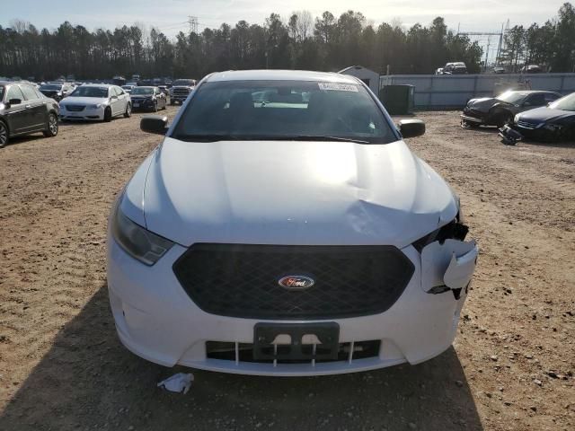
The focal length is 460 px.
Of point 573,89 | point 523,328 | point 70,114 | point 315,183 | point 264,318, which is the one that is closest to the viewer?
point 264,318

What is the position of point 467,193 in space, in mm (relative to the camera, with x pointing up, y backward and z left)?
(338, -7016, -2766)

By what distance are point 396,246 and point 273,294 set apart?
604 mm

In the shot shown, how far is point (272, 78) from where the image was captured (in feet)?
13.3

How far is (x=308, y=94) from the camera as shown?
3.75m

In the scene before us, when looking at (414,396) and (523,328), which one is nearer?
(414,396)

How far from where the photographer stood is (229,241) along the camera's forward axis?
203 cm

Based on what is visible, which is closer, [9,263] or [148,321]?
[148,321]

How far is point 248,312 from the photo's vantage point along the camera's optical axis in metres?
2.03

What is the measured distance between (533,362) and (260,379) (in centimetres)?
166

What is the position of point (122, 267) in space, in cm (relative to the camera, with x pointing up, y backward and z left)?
(-25, -220, 80)

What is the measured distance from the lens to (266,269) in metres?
2.05

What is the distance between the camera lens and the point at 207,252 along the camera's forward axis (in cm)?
207

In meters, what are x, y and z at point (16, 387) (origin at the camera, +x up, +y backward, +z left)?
(-0.93, -2.46, 1.46)

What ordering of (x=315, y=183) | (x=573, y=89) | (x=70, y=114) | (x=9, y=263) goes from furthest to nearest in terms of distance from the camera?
(x=573, y=89) → (x=70, y=114) → (x=9, y=263) → (x=315, y=183)

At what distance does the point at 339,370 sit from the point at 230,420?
2.01 ft

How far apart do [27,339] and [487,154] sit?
10.5 m

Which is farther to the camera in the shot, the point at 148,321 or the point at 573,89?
the point at 573,89

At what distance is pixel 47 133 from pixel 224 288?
1304 centimetres

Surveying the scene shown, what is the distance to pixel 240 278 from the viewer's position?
2057mm

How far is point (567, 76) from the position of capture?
30766 mm

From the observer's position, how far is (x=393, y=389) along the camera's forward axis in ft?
8.18

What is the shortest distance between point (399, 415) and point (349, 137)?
72.5 inches
